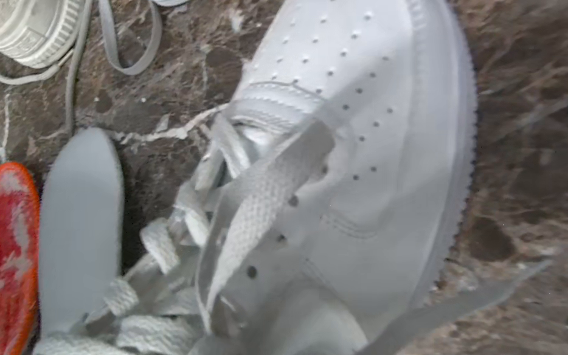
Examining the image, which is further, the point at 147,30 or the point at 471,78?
the point at 147,30

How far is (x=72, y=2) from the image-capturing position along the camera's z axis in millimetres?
285

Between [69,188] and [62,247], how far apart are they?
0.037 m

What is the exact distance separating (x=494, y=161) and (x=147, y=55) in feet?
0.675

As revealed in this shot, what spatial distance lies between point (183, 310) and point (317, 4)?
11.1 cm

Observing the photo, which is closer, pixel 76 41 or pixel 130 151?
pixel 130 151

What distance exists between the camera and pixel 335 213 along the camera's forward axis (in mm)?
141

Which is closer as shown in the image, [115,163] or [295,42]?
[295,42]

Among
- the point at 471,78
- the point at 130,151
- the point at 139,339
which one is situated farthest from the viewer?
the point at 130,151

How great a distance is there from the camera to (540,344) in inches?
6.47

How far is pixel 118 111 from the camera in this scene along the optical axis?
0.274 meters

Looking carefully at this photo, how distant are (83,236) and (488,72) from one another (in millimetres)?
244

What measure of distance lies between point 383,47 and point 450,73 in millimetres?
32

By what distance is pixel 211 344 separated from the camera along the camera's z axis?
10.7 cm

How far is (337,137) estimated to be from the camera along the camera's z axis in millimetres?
138

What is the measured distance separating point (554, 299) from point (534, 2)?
11.0 cm

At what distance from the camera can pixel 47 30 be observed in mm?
277

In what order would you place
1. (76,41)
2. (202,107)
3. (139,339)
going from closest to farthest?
1. (139,339)
2. (202,107)
3. (76,41)

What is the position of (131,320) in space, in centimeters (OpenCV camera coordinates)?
(-4.4, 3.8, 11.4)

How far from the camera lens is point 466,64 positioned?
0.560 ft

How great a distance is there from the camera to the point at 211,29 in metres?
0.246

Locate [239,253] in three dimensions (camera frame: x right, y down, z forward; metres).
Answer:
(-0.013, 0.020, 0.116)

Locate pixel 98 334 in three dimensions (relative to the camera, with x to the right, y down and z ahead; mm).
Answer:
(-55, 43, 116)
